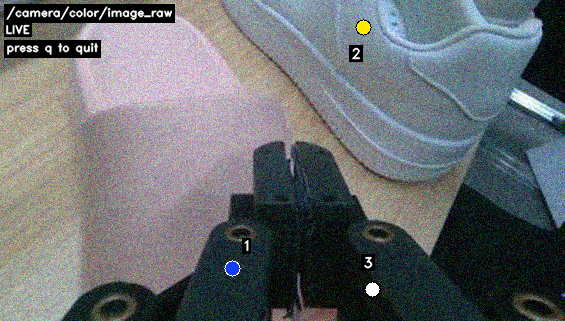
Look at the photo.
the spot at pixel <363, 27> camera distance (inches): 8.2
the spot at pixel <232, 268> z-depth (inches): 2.6
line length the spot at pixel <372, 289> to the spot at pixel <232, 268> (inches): 0.9
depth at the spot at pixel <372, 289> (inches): 2.5
